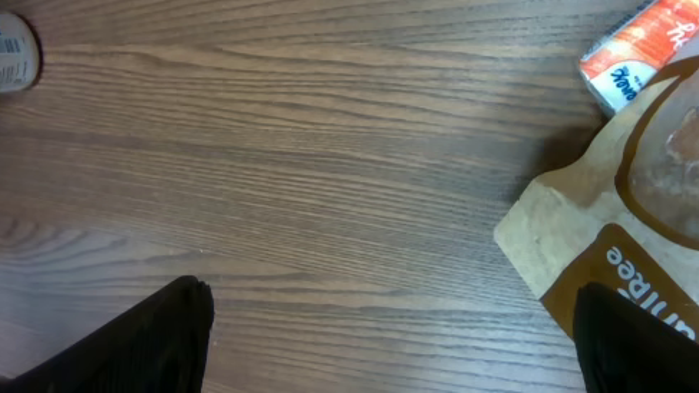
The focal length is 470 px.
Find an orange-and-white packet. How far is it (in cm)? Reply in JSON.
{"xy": [627, 56], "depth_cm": 21.9}
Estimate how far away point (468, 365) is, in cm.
30.8
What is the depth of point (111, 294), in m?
0.42
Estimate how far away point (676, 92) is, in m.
0.21
